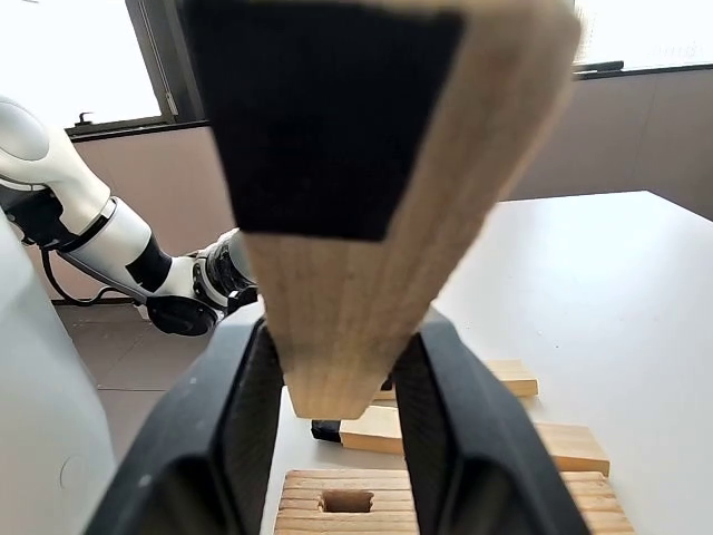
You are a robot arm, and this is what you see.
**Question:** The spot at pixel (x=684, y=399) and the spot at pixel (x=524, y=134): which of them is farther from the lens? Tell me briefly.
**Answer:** The spot at pixel (x=684, y=399) is the more distant one.

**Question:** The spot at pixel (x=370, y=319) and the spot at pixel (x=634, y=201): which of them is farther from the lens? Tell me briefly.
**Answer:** The spot at pixel (x=634, y=201) is the more distant one.

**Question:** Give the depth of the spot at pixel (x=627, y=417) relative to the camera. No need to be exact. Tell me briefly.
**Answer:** I'd say 30 centimeters.

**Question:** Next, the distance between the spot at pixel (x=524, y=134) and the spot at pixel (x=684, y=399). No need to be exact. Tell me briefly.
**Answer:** Roughly 40 centimeters in a straight line.

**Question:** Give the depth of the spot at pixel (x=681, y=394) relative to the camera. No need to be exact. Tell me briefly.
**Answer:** 31 centimeters from the camera.

